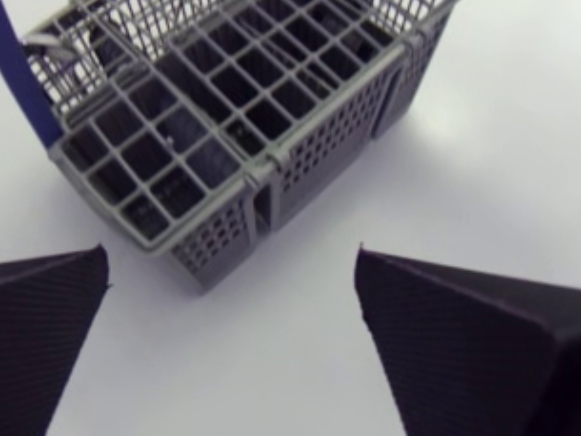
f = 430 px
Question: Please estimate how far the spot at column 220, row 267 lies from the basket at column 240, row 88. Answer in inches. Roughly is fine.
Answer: 4 in

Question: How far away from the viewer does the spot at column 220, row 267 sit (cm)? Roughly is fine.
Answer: 24 cm

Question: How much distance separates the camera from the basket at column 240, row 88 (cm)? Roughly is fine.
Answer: 18 cm

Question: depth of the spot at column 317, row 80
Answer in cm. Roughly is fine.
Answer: 18 cm

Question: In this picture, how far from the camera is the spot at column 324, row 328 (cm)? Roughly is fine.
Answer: 26 cm

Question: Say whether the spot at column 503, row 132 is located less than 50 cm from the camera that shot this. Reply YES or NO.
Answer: YES

